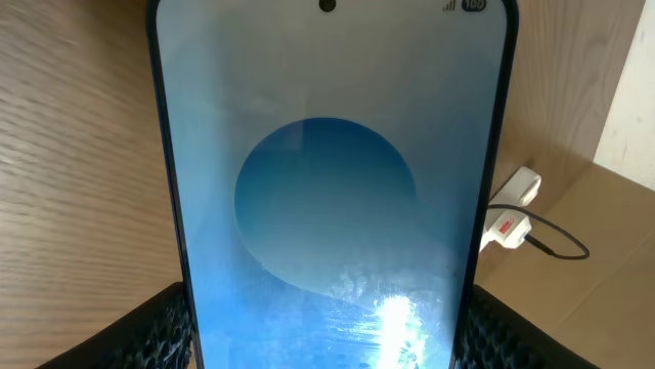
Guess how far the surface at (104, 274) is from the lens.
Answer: 15.9 cm
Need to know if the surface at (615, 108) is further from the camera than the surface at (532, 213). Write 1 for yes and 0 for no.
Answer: 0
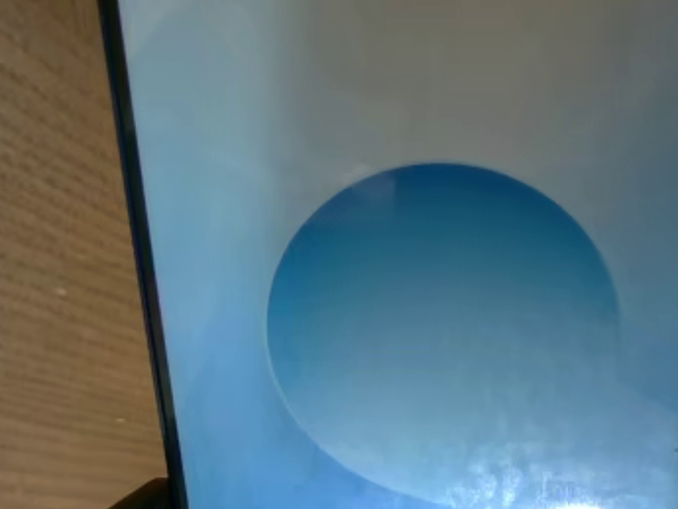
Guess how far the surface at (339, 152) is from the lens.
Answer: 7.4 cm
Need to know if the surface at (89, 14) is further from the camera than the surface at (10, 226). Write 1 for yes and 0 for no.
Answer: 0
